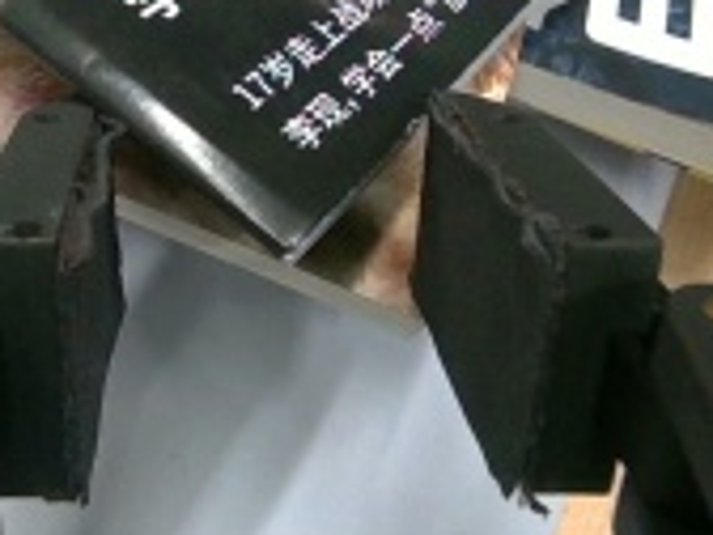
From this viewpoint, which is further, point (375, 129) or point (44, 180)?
point (375, 129)

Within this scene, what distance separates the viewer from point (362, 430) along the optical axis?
129 mm

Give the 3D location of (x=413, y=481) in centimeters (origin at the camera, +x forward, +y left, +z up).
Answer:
(12.8, -0.7, -2.8)

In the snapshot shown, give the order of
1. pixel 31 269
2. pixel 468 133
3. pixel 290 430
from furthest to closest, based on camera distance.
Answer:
pixel 290 430, pixel 468 133, pixel 31 269

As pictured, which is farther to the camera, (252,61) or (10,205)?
(252,61)

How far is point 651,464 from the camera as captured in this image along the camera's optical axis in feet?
0.251

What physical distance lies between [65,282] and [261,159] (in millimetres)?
28

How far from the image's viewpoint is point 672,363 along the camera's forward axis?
72 mm

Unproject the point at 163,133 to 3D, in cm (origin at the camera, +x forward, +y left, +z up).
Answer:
(9.2, 2.0, 1.4)

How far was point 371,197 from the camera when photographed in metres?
0.110

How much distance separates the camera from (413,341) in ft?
0.448

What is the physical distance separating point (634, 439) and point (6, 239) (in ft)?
0.170

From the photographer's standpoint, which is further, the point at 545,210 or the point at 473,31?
the point at 473,31

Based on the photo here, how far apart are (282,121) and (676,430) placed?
0.047 metres

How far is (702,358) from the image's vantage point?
0.070 metres

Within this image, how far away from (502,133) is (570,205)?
0.015 meters

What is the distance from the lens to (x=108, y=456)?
0.117 metres

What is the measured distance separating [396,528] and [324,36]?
6.5cm

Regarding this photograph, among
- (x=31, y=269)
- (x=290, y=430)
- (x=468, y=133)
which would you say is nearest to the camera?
(x=31, y=269)

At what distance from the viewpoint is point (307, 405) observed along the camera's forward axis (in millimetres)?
128

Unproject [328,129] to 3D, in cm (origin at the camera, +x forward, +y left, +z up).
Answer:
(9.8, 0.3, 1.5)

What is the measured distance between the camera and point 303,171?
9.5 cm

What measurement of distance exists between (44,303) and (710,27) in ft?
0.368
